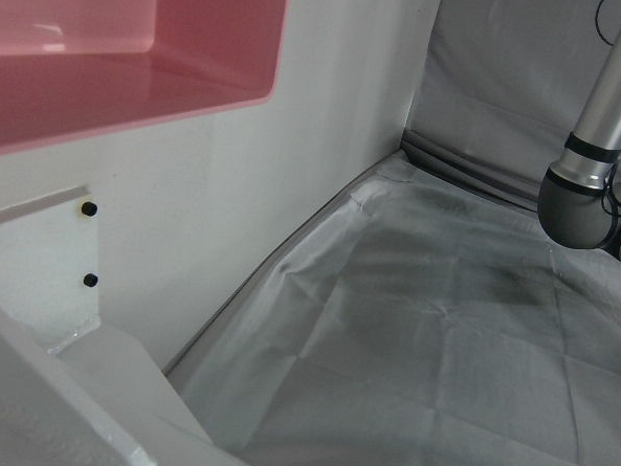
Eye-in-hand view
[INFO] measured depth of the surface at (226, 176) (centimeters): 53.7
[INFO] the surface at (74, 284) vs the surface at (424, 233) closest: surface at (74, 284)
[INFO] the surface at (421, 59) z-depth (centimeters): 123.2
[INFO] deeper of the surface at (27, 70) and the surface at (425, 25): surface at (425, 25)
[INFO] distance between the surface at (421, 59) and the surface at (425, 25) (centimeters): 9.8
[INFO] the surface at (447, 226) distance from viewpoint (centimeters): 103.8
